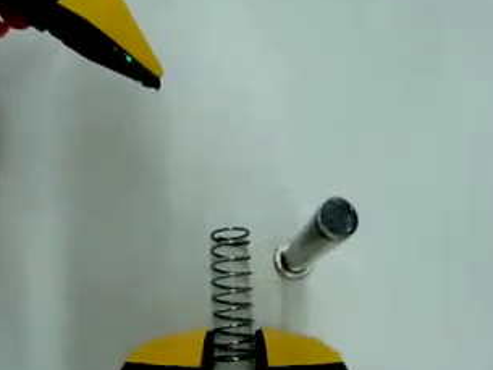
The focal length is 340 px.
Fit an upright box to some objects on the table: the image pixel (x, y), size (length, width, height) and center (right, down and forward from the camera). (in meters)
- metal cylinder: [335, 220], [0.013, 0.012, 0.057], [0.020, 0.021, 0.111] m

